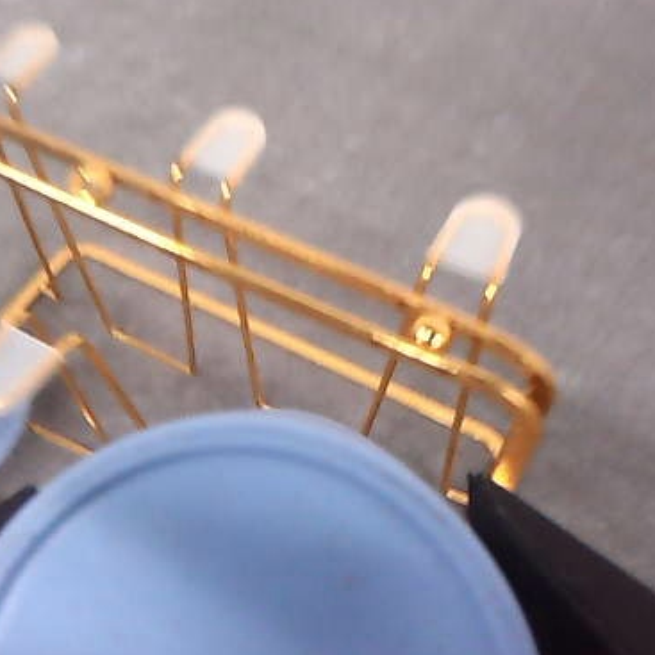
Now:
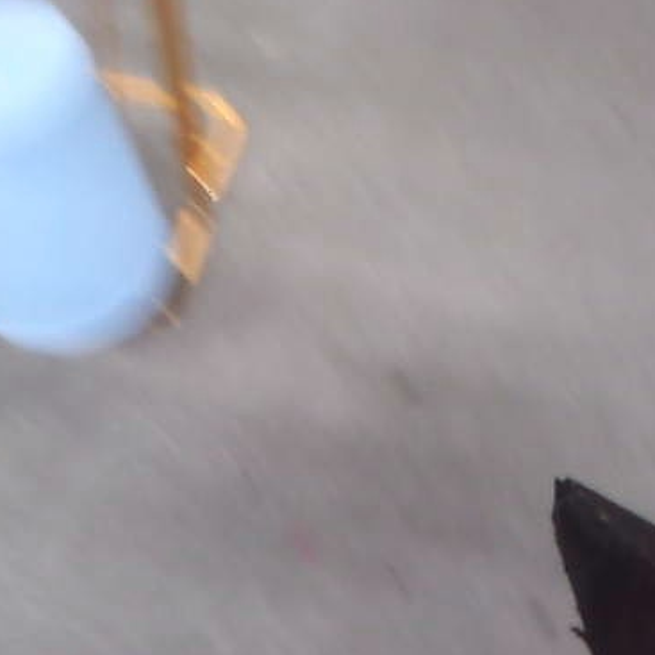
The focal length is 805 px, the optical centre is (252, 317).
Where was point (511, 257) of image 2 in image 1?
out of view
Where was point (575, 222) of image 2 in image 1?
out of view
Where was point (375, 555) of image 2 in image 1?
out of view
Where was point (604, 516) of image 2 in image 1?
on the gripper
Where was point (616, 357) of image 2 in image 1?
out of view
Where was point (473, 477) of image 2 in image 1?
out of view
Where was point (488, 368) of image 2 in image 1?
out of view
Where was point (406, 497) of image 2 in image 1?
out of view
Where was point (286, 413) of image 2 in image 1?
out of view
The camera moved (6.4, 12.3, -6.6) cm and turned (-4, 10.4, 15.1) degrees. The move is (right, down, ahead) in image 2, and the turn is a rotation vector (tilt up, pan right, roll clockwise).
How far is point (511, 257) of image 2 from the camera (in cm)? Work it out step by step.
Match in image 1: out of view, so can't triangulate
Depth by eye ≈ 36.2 cm
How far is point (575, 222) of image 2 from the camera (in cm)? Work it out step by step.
Match in image 1: out of view, so can't triangulate
Depth by eye ≈ 36.9 cm
